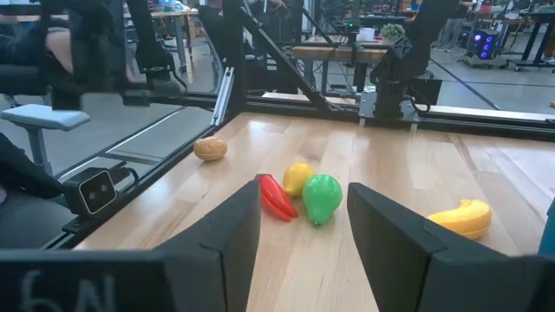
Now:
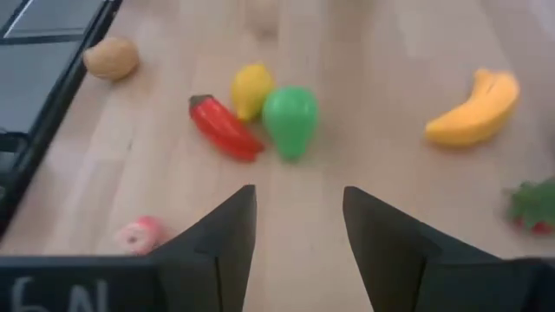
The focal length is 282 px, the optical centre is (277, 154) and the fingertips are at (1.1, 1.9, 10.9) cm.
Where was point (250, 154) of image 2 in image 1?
[287, 216]
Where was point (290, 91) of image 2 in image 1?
[325, 177]
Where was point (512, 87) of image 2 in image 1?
[485, 206]
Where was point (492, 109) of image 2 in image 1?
[470, 214]
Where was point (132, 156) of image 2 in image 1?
[203, 201]
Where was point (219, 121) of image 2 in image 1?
[272, 189]
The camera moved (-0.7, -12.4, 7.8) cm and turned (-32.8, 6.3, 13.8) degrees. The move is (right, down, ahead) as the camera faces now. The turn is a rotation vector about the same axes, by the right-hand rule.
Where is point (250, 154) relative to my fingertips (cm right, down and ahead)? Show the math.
In image 1: (287, 216)
Lens distortion: small
With the camera's turn undone = (287, 216) rotated by (32.8, -6.3, -13.8) degrees = (250, 50)
Parallax in y = 50 − 154 = -104 px
Pixels from centre = 50 − 154 = -104 px
Depth = (focal length × move down − pixels from centre × move ahead) ÷ parallax = (282 × (-12.4) − (-104) × 7.8) ÷ (-104) = (-3496.8 − (-811.2)) ÷ (-104) = -2685.6 ÷ (-104) = 25.8 cm
Right of the camera = (x − centre x) × depth ÷ focal length = (250 − 277) × 25.8 ÷ 282 = -2.5 cm
Down from the camera = (y − centre y) × depth ÷ focal length = (154 − 154) × 25.8 ÷ 282 = 0.0 cm
Offset = (right, down, depth) − fingertips = (-2.5, 0.0, 25.8) − (1.1, 1.9, 10.9) = (-3.6, -1.9, 14.9) cm
Between the fingers? no
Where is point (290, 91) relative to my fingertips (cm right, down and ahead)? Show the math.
In image 1: (325, 177)
Lens distortion: small
With the camera's turn undone = (325, 177) rotated by (32.8, -6.3, -13.8) degrees = (280, -5)
Parallax in y = -5 − 91 = -96 px
Pixels from centre = -5 − 154 = -159 px
Depth = (focal length × move down − pixels from centre × move ahead) ÷ parallax = (282 × (-12.4) − (-159) × 7.8) ÷ (-96) = (-3496.8 − (-1240.2)) ÷ (-96) = -2256.6 ÷ (-96) = 23.5 cm
Right of the camera = (x − centre x) × depth ÷ focal length = (290 − 277) × 23.5 ÷ 282 = 1.1 cm
Down from the camera = (y − centre y) × depth ÷ focal length = (91 − 154) × 23.5 ÷ 282 = -5.2 cm
Offset = (right, down, depth) − fingertips = (1.1, -5.2, 23.5) − (1.1, 1.9, 10.9) = (0.0, -7.1, 12.6) cm
Between the fingers? no
